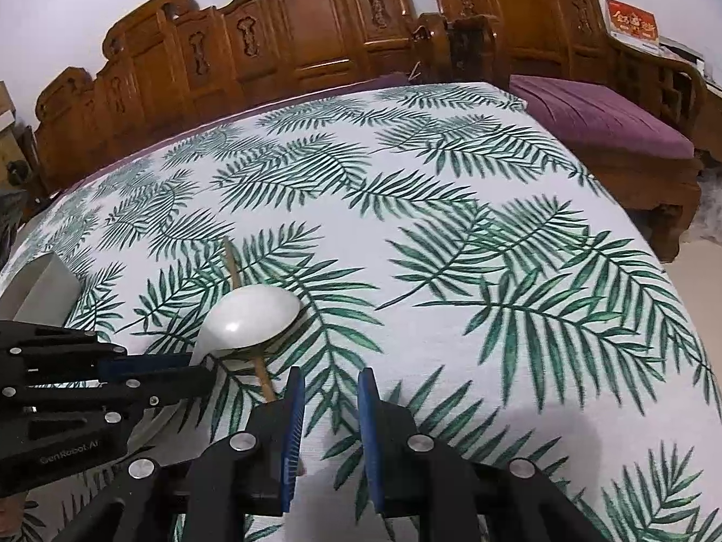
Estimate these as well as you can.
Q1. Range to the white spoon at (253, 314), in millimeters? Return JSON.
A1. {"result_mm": 179}

